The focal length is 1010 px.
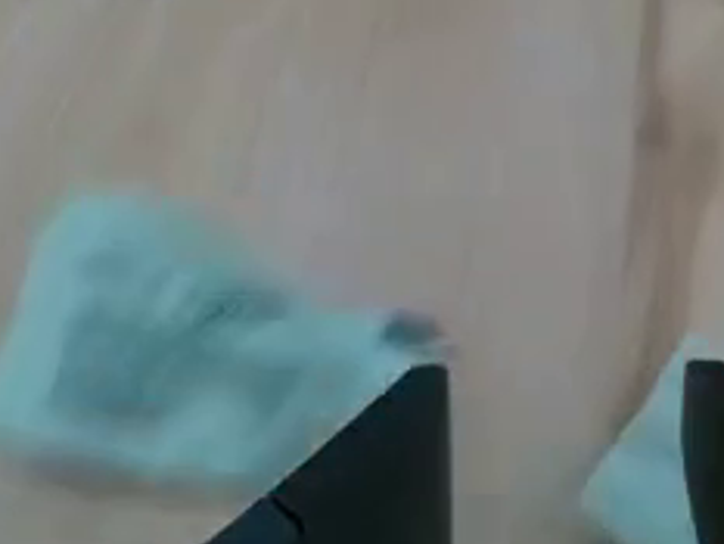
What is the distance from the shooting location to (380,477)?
3.10 inches

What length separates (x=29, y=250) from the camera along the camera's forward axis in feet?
0.50

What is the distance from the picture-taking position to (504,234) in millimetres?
153

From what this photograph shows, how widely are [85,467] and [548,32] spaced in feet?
0.34

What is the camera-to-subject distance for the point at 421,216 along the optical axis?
154mm

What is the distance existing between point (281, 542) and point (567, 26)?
5.12 inches

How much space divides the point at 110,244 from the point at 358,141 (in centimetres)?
4.1

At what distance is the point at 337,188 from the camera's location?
157mm

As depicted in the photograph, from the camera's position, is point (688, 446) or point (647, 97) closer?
point (688, 446)

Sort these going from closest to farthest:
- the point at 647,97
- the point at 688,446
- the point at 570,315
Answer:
the point at 688,446, the point at 570,315, the point at 647,97

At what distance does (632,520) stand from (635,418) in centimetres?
1.4

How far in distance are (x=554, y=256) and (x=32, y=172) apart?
0.08 m

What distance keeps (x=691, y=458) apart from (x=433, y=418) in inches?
1.18

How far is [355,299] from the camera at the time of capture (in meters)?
0.15

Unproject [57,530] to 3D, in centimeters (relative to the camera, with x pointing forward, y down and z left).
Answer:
(12.9, 3.1, 3.7)

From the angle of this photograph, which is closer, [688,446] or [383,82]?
[688,446]

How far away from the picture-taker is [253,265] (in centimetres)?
14.8

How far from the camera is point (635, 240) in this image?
0.498ft

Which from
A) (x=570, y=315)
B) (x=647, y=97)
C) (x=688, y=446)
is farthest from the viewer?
(x=647, y=97)

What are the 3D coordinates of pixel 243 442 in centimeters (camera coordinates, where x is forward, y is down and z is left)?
(13.3, 2.2, 1.5)

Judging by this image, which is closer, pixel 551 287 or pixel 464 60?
pixel 551 287

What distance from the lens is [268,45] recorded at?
0.17 meters

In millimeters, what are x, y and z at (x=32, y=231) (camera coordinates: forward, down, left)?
(153, -6, 48)
